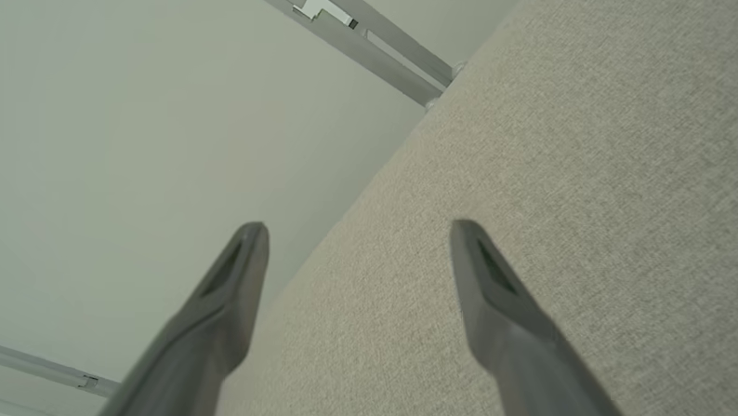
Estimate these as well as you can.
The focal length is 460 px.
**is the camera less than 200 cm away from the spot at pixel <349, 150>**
yes

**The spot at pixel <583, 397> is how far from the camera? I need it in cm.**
Looks like 7 cm.

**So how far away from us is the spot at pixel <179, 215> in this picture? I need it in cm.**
Roughly 84 cm.

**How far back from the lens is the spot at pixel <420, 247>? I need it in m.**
Looks like 0.32 m.

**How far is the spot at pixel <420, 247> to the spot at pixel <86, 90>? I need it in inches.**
roughly 25 in

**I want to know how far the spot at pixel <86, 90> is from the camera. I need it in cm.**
The depth is 69 cm.

